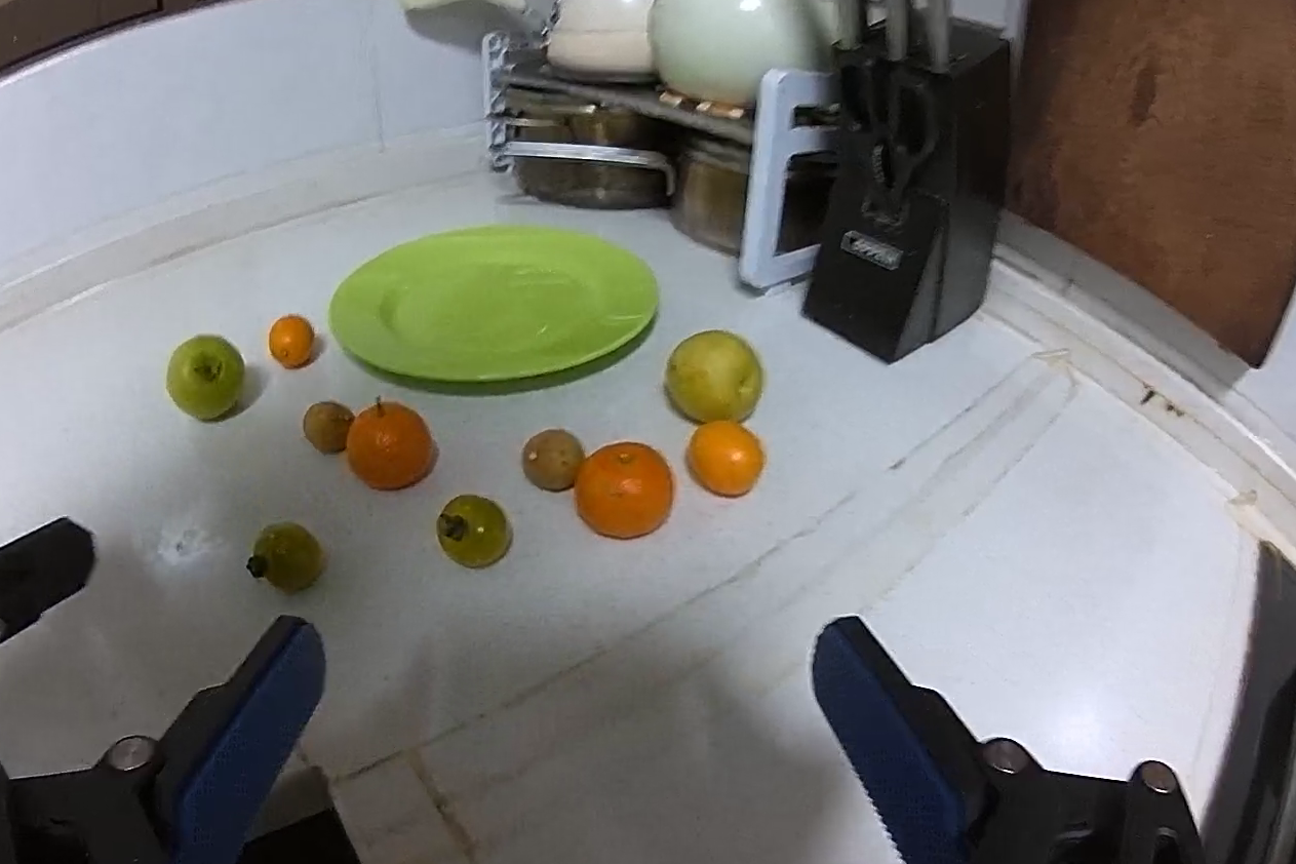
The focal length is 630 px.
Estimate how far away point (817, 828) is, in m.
0.17
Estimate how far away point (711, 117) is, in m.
0.41
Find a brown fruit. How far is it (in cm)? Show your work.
Position in the image: (550, 455)
Opposite edges: (539, 488), (563, 430)
Size in pixels = sqrt((563 - 539)**2 + (488 - 430)**2) = 63 px
True size ~ 2.9 cm
Distance = focal length * true size / size in pixels = 630 * 2.9 / 63 = 29.0 cm
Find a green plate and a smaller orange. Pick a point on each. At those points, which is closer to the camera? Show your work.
Green plate: at (487, 302), depth ~ 43.3 cm
Smaller orange: at (727, 455), depth ~ 27.9 cm
Comparison: 27.9 < 43.3
Closer: smaller orange
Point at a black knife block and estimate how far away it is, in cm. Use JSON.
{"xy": [904, 265], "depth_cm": 35.2}
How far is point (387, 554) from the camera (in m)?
0.27
